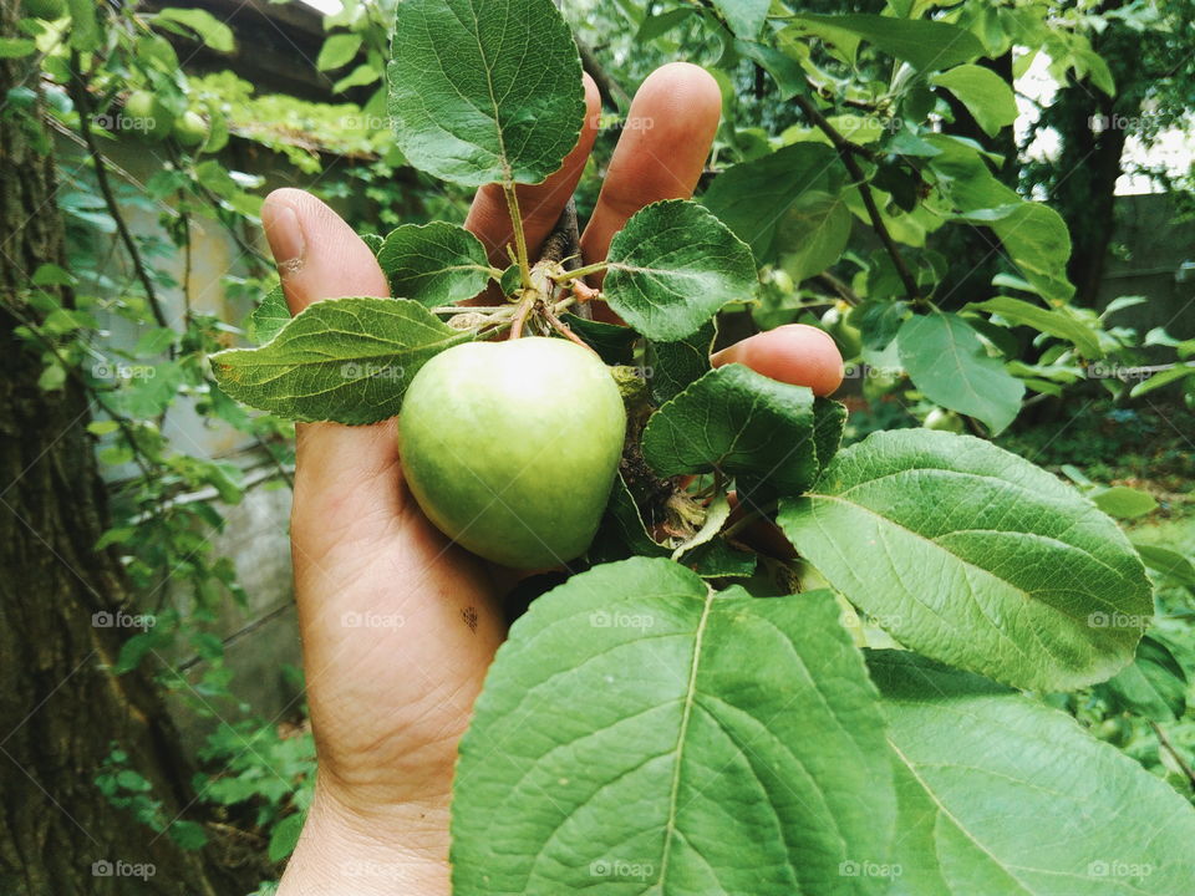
Prompt: Roughly how far is the green leaf seen at (974,556) from the green apple seen at (513,448) in the actual scene? Answer in mm. Answer in JSON.
Response: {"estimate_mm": 93}

Prompt: will need to grip the green leaf seen at (974,556), how wide is it
Answer in mm. Answer in JSON.
Response: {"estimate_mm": 42}

Prompt: Is the width of the green apple seen at (513,448) above 20 mm? Answer in JSON.
Response: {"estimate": true}

